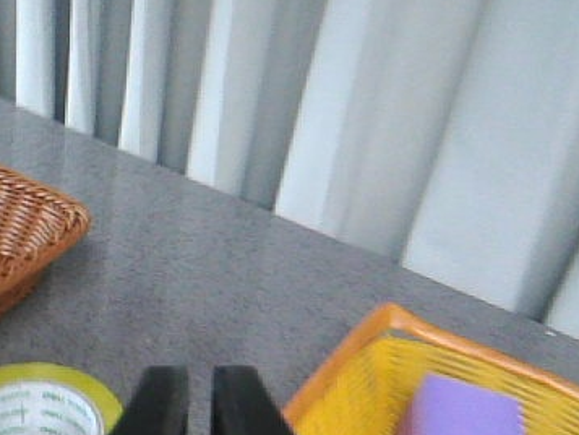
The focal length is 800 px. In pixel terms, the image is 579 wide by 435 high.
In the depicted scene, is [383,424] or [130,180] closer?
[383,424]

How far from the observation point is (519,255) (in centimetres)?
69.4

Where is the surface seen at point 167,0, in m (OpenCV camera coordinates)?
(-0.113, -0.202, 0.740)

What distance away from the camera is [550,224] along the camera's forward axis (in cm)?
68.6

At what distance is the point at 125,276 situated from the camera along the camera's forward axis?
641 millimetres

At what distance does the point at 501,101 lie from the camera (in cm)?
65.3

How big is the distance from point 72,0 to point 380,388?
0.471 metres

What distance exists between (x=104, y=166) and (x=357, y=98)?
0.850 feet

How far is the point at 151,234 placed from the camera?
69.9 centimetres

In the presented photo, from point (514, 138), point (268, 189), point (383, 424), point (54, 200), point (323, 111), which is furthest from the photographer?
point (268, 189)

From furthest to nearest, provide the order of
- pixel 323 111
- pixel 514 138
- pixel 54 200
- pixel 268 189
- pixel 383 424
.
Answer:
pixel 268 189 → pixel 323 111 → pixel 514 138 → pixel 54 200 → pixel 383 424

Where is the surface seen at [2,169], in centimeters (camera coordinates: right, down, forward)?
(-22.8, -3.8, 61.6)

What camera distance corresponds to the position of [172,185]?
77.3cm

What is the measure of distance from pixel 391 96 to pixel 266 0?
138 mm

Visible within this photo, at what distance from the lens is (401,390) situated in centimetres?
54.2

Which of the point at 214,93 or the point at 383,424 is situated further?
the point at 214,93

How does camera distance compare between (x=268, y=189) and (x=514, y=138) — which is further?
(x=268, y=189)

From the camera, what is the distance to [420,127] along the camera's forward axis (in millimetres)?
715

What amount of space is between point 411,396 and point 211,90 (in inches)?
13.81

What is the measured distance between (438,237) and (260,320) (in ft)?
0.638

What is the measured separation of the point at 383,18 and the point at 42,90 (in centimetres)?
38.2

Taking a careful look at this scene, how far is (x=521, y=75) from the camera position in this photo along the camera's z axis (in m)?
0.638

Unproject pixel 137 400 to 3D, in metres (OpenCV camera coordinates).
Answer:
(-0.019, 0.023, 0.097)
